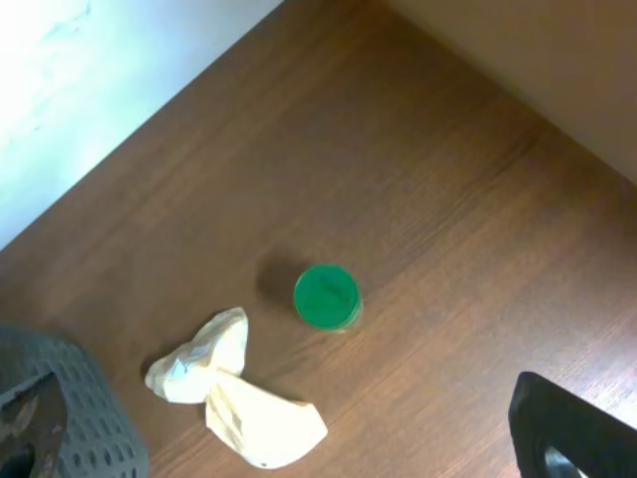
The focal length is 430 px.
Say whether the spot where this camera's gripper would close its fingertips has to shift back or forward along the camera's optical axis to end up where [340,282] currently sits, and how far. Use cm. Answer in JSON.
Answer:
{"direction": "forward", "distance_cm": 34.6}

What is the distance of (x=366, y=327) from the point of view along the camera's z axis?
504 millimetres

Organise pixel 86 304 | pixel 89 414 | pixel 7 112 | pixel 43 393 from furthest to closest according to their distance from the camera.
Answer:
pixel 86 304
pixel 7 112
pixel 89 414
pixel 43 393

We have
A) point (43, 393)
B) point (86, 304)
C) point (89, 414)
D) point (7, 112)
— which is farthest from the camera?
point (86, 304)

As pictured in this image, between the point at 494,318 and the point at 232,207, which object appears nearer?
the point at 494,318

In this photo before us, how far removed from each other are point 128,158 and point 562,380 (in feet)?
2.036

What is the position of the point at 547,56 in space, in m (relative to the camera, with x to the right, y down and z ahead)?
(0.245, -0.196, 0.474)

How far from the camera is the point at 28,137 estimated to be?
51.9 centimetres

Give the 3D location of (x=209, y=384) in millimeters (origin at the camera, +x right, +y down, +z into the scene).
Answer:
(-118, 157, 457)

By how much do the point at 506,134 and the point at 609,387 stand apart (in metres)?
0.299

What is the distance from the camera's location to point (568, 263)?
49.0cm

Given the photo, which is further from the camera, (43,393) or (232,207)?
(232,207)

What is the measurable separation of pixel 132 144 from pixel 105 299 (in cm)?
23.4

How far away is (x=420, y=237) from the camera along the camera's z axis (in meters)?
0.524

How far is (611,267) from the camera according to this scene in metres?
0.482

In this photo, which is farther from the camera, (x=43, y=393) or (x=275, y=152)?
(x=275, y=152)

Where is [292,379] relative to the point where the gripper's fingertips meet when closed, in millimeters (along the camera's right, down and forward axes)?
(-25, 129, 407)

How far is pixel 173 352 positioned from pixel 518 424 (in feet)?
1.547

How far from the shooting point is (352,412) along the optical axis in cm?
48.2

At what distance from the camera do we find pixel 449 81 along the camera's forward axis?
573 mm

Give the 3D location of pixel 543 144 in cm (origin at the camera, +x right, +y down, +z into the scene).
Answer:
(26.9, -11.4, 53.1)

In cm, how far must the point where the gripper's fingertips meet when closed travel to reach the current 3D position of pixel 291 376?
42.8

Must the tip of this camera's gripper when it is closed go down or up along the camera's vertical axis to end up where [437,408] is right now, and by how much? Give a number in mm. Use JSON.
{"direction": "down", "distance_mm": 147}

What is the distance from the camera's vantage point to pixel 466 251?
510 millimetres

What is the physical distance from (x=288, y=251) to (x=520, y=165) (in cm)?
29.9

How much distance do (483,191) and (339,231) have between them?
0.179m

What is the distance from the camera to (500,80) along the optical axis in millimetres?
557
